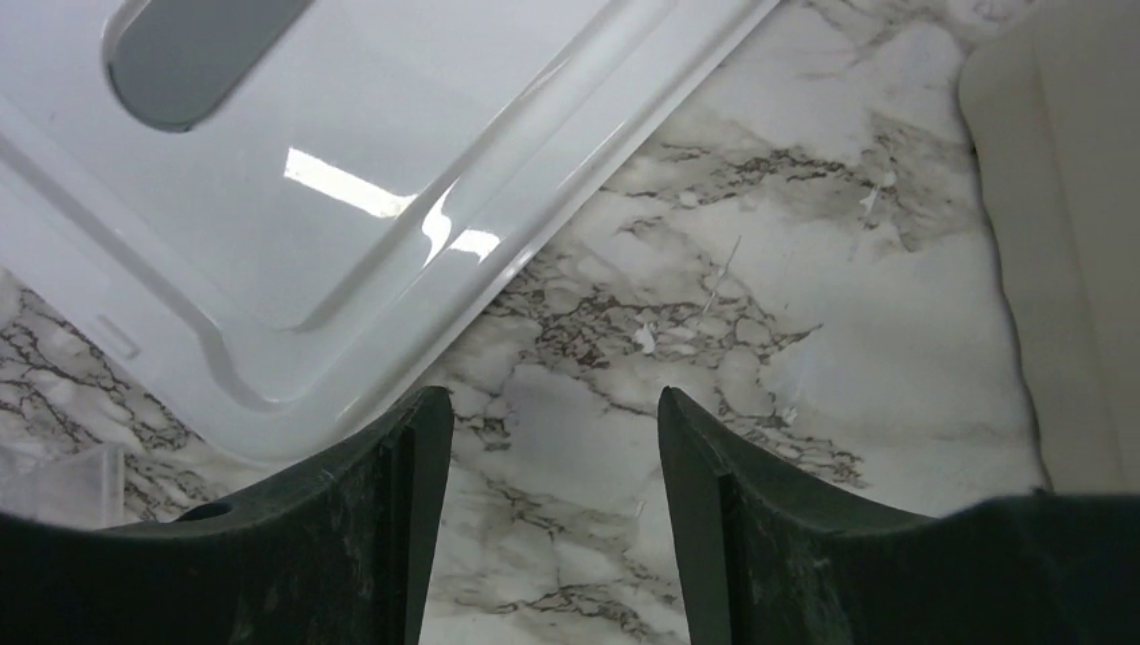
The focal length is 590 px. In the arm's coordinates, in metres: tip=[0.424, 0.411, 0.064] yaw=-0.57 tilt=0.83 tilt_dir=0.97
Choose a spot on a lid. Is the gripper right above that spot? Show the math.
Lid: pixel (299, 167)
Spot straight below the gripper: (553, 378)
Error right in the picture ≈ -0.072 m
Error up in the picture ≈ 0.064 m
Picture right, in the arm's axes = (cos(yaw), sin(yaw)) = (cos(-0.57), sin(-0.57)) = (0.842, -0.540)
Picture up, in the arm's axes = (-sin(yaw), cos(yaw)) = (0.540, 0.842)
Move = error right × picture right + error up × picture up = -0.072 × (0.842, -0.540) + 0.064 × (0.540, 0.842) = (-0.026, 0.093) m
Target = tip + move = (0.424, 0.411) + (-0.026, 0.093) = (0.398, 0.504) m
Length of the move = √((-0.026)² + 0.093²) = 0.097 m
Lined up (within 0.02 m)? 0.097 ≥ 0.02, so no
